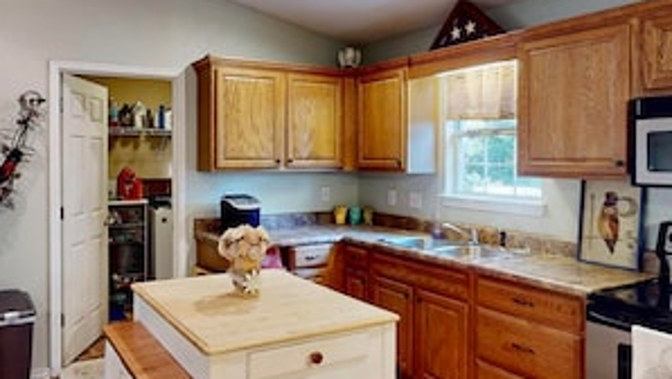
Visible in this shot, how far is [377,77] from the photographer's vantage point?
4.16 m

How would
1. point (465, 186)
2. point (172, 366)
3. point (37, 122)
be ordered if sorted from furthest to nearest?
1. point (465, 186)
2. point (37, 122)
3. point (172, 366)

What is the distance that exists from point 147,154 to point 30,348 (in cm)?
295

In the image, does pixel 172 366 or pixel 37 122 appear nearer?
pixel 172 366

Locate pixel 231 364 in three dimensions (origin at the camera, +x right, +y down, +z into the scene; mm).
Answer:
(-334, 529, 1665)

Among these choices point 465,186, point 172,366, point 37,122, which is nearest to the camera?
point 172,366

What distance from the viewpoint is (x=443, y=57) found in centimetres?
366

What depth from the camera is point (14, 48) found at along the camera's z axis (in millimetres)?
3267

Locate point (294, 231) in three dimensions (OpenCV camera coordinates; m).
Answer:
(-0.36, 0.31, 4.22)

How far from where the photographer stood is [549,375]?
2.76 metres

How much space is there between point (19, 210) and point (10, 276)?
431 mm

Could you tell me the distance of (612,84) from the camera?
2.81 meters

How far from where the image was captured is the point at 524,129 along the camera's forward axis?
10.5ft

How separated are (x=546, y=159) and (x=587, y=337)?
97cm

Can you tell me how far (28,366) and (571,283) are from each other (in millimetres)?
2956

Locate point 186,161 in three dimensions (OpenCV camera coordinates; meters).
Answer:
(-1.16, -0.22, 3.99)

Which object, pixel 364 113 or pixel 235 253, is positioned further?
pixel 364 113

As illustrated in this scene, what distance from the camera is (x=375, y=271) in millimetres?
3766

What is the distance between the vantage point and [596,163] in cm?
289

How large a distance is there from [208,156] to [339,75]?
49.5 inches

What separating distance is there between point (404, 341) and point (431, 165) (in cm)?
126

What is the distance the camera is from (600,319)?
8.19ft

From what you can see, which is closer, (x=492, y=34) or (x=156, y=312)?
(x=156, y=312)
